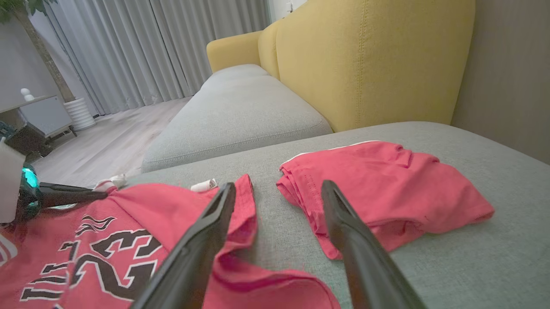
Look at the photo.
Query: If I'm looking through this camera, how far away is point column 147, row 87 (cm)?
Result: 324.6
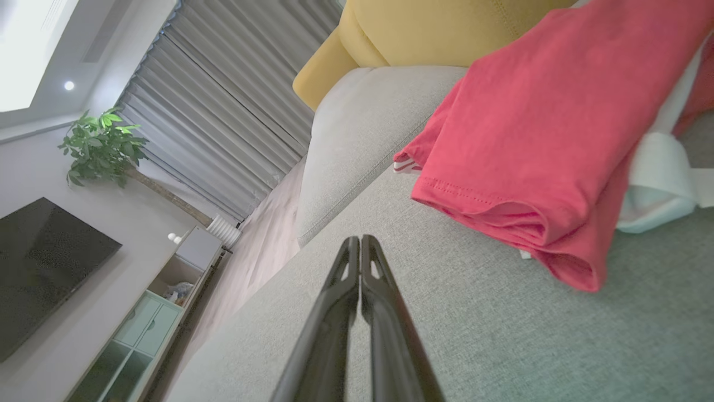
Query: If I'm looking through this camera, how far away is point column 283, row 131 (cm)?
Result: 355.1
